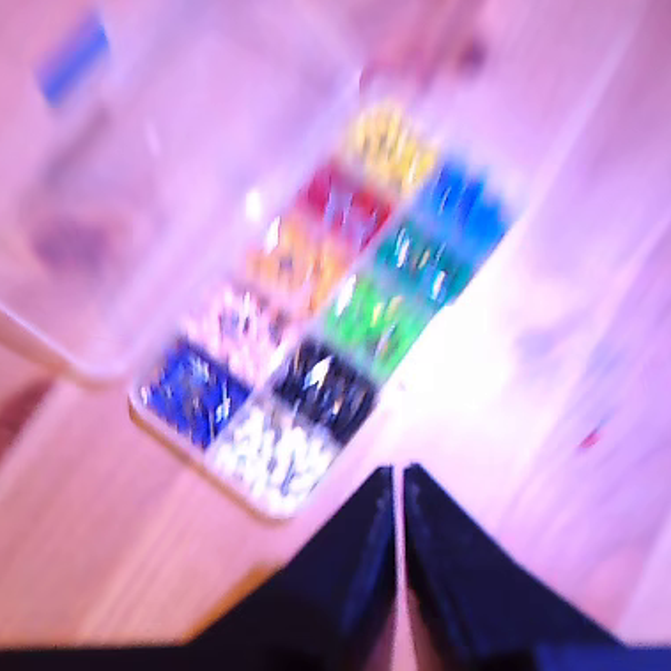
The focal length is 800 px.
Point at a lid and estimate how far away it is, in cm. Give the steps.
Pixel: (108, 204)
Edge pixels: (82, 92), (252, 238)
Span in pixels = sqrt((252 - 82)^2 + (238 - 92)^2) = 224 px
Physical span ≈ 8.4 cm
Depth = focal length * physical span / span in pixels = 800 * 8.4 / 224 = 30.0 cm
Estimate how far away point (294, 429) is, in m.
0.27
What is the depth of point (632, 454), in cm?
28.6
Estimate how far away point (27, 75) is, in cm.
29.8
